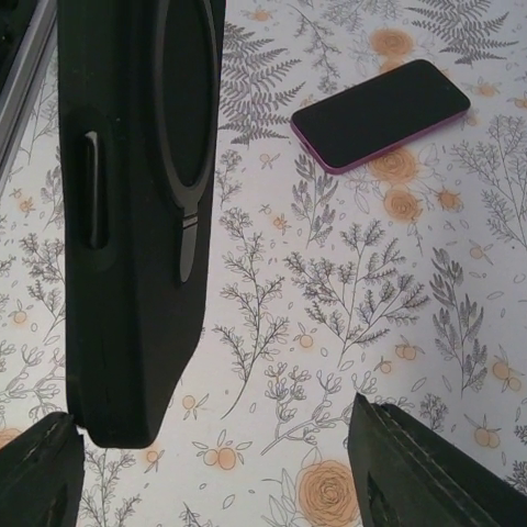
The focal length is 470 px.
Is the direct distance between the pink-edged phone located at column 367, row 120 and the gripper's fingertips over 20 centimetres? True or false?
=> true
would sliding the black phone case located at column 141, row 46 to the right take it further from the gripper? True or false?
=> false
So the gripper's too far from the black phone case located at column 141, row 46 — which way should it move in the image, up or down?
=> up
Camera-relative depth: does the black phone case located at column 141, row 46 move closer or farther to get to the pink-edged phone located at column 367, row 120?
=> farther
